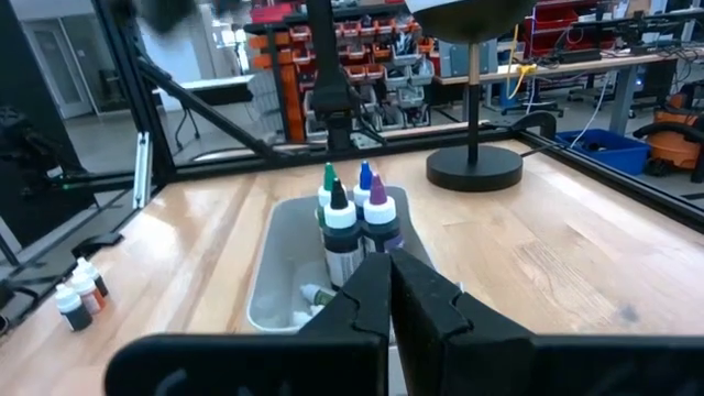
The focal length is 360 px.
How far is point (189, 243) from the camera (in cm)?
48.2
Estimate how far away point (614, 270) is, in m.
0.34
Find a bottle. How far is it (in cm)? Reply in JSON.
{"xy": [74, 312], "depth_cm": 33.8}
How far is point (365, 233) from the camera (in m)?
0.31
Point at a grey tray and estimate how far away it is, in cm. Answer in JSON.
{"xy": [292, 257], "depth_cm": 38.4}
